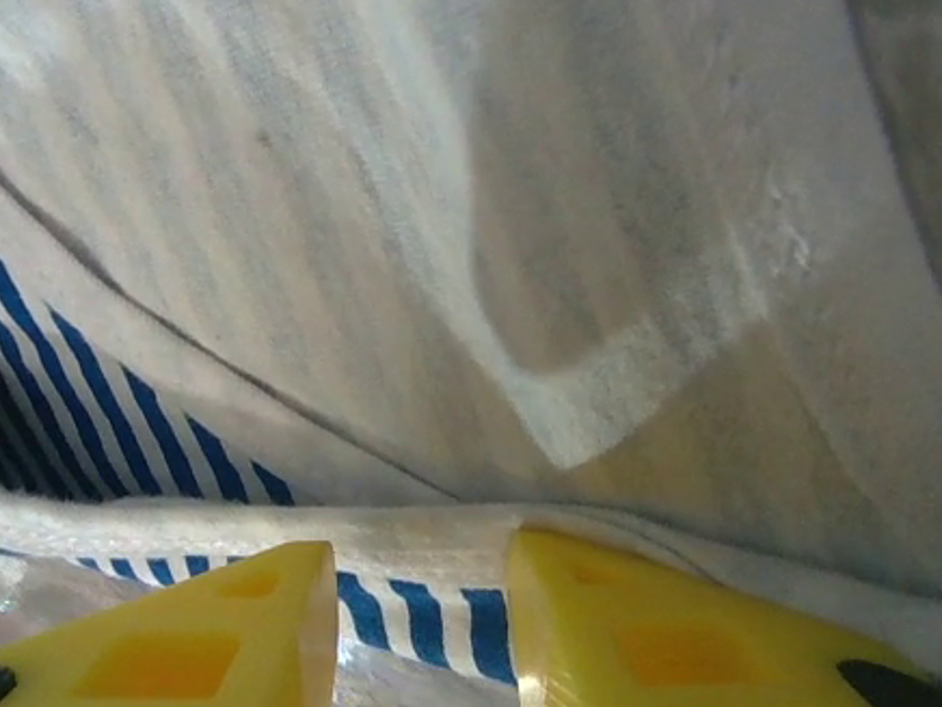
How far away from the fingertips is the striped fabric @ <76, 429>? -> 6.7 centimetres.
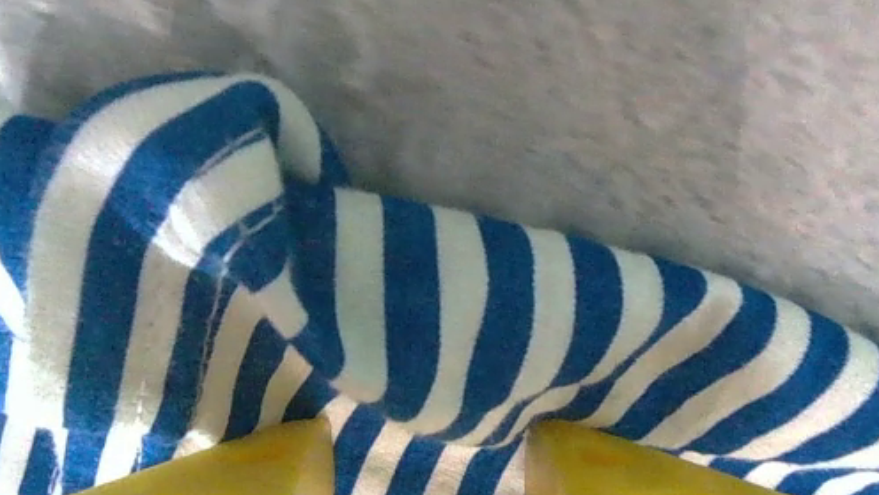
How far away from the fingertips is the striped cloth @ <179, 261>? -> 4.8 centimetres.
